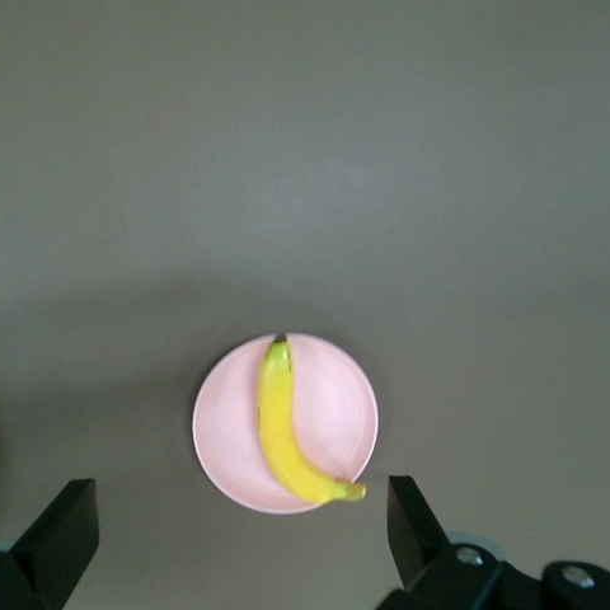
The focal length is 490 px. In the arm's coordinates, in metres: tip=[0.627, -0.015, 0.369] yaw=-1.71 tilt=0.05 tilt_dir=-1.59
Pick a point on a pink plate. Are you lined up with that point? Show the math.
Pink plate: at (336, 400)
Where the gripper would land: (245, 325)
Gap right in the image ≈ 0.099 m
Gap up in the image ≈ -0.086 m
Image right, in the arm's axes = (cos(yaw), sin(yaw)) = (cos(-1.71), sin(-1.71)) = (-0.139, -0.990)
Image up, in the arm's axes = (-sin(yaw), cos(yaw)) = (0.990, -0.139)
Move = gap right × image right + gap up × image up = 0.099 × (-0.139, -0.990) + (-0.086) × (0.990, -0.139) = (-0.099, -0.086) m
Target = tip + move = (0.627, -0.015) + (-0.099, -0.086) = (0.528, -0.101) m
Distance to move = √((-0.099)² + (-0.086)²) = 0.131 m
Lined up (within 0.02 m)? 0.131 ≥ 0.02, so no
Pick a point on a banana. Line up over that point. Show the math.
Banana: at (299, 475)
Where the gripper would land: (245, 325)
Gap right in the image ≈ 0.054 m
Gap up in the image ≈ -0.156 m
Image right, in the arm's axes = (cos(yaw), sin(yaw)) = (cos(-1.71), sin(-1.71)) = (-0.139, -0.990)
Image up, in the arm's axes = (-sin(yaw), cos(yaw)) = (0.990, -0.139)
Move = gap right × image right + gap up × image up = 0.054 × (-0.139, -0.990) + (-0.156) × (0.990, -0.139) = (-0.162, -0.032) m
Target = tip + move = (0.627, -0.015) + (-0.162, -0.032) = (0.465, -0.047) m
Distance to move = √((-0.162)² + (-0.032)²) = 0.165 m
Lined up to begin with (within 0.02 m)? 0.165 ≥ 0.02, so no
